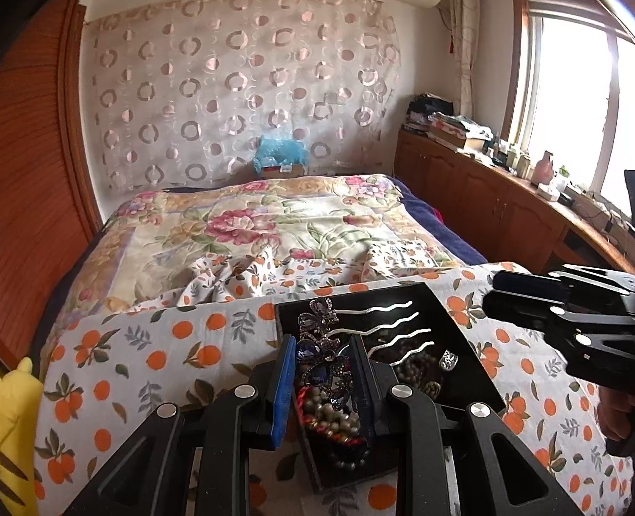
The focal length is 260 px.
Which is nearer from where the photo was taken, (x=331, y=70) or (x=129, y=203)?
(x=129, y=203)

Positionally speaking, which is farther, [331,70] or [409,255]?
[331,70]

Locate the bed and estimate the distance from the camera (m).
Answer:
(239, 218), 0.989 m

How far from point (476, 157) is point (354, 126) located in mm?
933

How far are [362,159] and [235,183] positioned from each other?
3.310 feet

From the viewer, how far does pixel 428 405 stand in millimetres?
65

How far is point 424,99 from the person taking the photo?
1.633 metres

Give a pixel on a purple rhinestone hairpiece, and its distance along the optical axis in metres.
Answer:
(320, 349), 0.132 metres

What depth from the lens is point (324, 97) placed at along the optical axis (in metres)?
1.650

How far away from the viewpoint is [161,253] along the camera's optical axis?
2.544 ft

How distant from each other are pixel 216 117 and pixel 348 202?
1.176m

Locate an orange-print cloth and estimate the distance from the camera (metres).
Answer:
(154,353), 0.193 metres

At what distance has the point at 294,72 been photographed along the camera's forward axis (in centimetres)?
149.0

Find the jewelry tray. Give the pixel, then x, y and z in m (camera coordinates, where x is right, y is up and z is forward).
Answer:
(445, 324), at (0.098, -0.050, 0.179)

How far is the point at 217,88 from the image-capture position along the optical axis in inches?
55.33

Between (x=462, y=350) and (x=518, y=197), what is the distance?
4.394ft

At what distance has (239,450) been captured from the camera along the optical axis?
0.050 meters

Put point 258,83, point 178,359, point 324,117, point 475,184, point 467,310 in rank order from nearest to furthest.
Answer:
point 178,359 → point 467,310 → point 475,184 → point 258,83 → point 324,117

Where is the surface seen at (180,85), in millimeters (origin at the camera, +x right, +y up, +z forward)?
(-921, 1182, 1297)

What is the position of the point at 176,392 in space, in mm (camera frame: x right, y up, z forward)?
(-116, -107, 168)

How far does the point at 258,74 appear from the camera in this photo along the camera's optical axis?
4.707 feet
